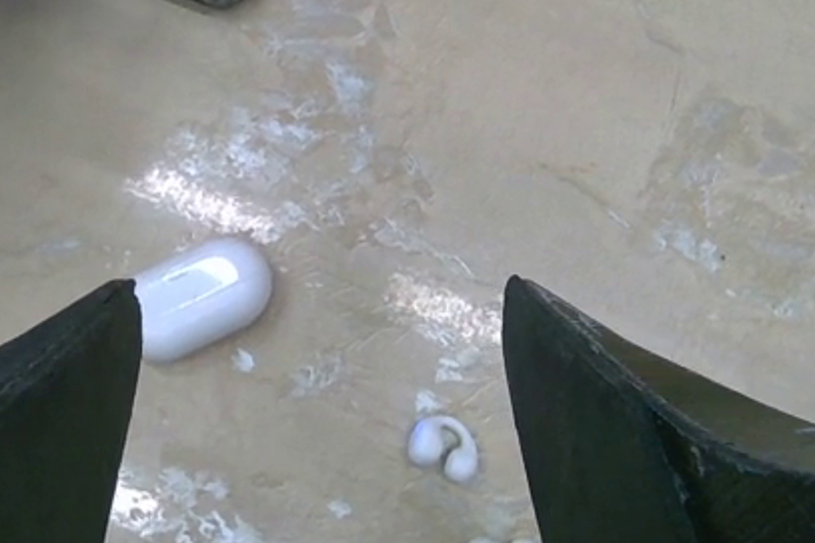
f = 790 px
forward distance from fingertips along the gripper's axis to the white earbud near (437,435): 1.7 inches
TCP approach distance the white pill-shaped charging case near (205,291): 3.6 inches
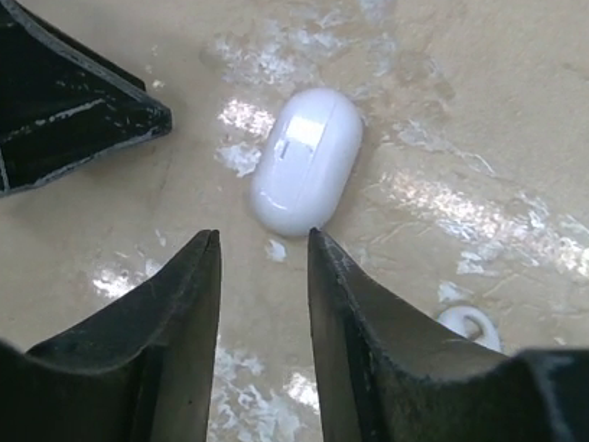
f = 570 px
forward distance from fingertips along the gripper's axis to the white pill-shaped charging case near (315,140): 3.3 inches
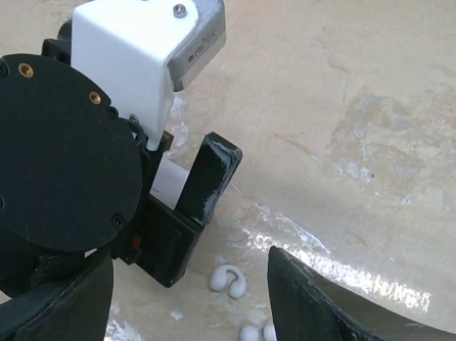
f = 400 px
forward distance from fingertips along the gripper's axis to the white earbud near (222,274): 2.9 inches
